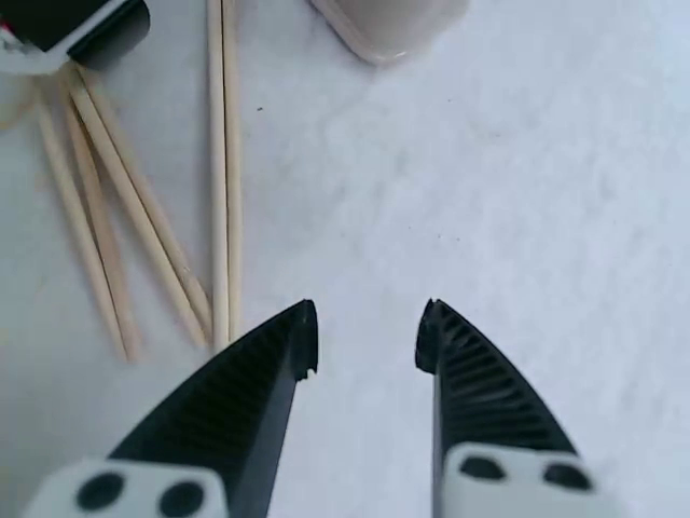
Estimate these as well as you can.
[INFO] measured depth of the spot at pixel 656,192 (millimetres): 251
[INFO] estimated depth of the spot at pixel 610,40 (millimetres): 260
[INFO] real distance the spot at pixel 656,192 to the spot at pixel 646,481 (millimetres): 141
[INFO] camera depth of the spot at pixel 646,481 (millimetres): 224
